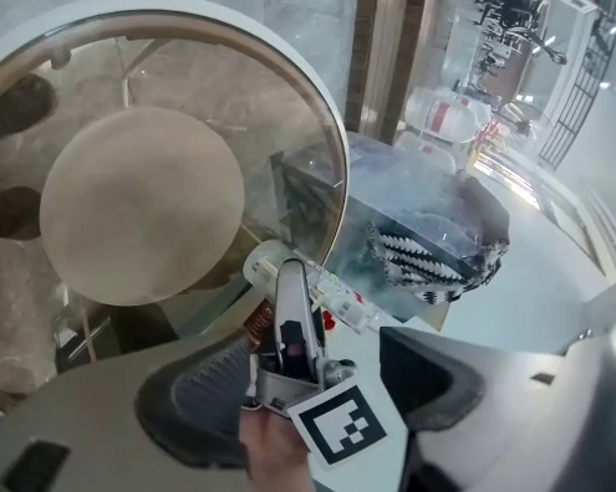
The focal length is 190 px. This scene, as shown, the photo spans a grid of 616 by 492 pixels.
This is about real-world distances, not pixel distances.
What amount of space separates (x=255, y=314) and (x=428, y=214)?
565 mm

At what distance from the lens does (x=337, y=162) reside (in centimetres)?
27.9

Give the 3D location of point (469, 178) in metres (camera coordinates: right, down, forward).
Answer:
(0.637, -0.261, 0.561)

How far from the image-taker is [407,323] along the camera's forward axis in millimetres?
844

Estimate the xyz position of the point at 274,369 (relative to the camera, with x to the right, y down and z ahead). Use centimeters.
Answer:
(-3.3, 11.8, 16.1)

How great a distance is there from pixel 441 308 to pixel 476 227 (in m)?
0.565

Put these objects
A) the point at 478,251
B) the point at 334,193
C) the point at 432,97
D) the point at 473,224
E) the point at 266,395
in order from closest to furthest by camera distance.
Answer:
the point at 266,395, the point at 334,193, the point at 478,251, the point at 473,224, the point at 432,97

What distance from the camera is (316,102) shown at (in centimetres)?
16.9

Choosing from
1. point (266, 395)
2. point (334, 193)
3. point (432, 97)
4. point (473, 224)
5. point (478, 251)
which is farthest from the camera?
point (432, 97)

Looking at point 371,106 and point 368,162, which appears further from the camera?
point 371,106

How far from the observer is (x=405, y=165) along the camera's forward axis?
0.702 meters

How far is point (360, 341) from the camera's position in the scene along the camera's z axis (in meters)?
1.014

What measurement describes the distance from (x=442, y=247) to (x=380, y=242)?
19.0 centimetres

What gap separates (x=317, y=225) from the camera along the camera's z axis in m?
0.430

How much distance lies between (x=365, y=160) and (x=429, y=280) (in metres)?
0.523

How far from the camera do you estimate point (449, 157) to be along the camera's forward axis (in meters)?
1.042

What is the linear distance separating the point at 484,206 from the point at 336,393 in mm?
779

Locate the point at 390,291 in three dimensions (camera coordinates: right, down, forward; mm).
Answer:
(340, 193, 731)

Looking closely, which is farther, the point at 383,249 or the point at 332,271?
the point at 332,271

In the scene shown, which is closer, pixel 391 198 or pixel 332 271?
pixel 391 198

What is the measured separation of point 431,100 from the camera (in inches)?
33.15

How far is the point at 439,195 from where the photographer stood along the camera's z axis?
587 millimetres

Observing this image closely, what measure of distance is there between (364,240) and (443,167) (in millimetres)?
973
